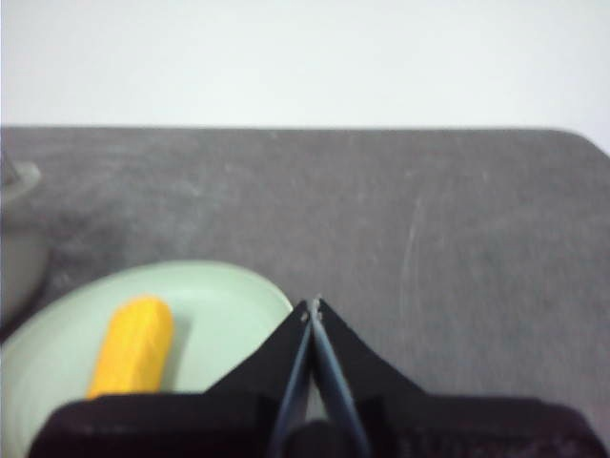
From this vantage point, how far off is the corn? Give it in mm.
about 274 mm

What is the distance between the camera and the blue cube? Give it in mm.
no blue cube visible

